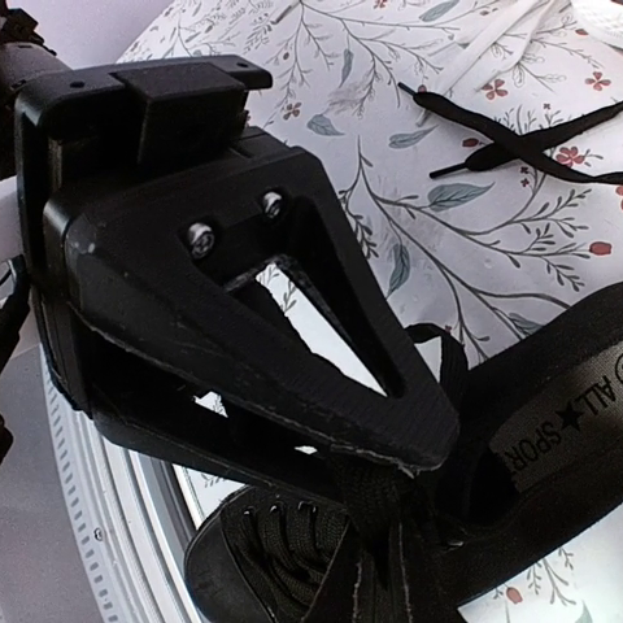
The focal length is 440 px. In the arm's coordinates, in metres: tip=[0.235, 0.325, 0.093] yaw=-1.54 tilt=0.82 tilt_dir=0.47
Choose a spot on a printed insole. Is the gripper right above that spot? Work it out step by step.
Printed insole: at (584, 409)
Going straight down, the gripper lands at: (469, 487)
Gap right in the picture ≈ 0.048 m
Gap up in the picture ≈ 0.029 m
Picture right, in the arm's axes = (cos(yaw), sin(yaw)) = (cos(-1.54), sin(-1.54)) = (0.031, -1.000)
Picture up, in the arm's axes = (-sin(yaw), cos(yaw)) = (1.000, 0.031)
Move = gap right × picture right + gap up × picture up = 0.048 × (0.031, -1.000) + 0.029 × (1.000, 0.031) = (0.030, -0.047) m
Target = tip + move = (0.235, 0.325) + (0.030, -0.047) = (0.265, 0.278) m
Distance to move = √(0.030² + (-0.047)²) = 0.056 m
Lined up (within 0.02 m)? 0.056 ≥ 0.02, so no
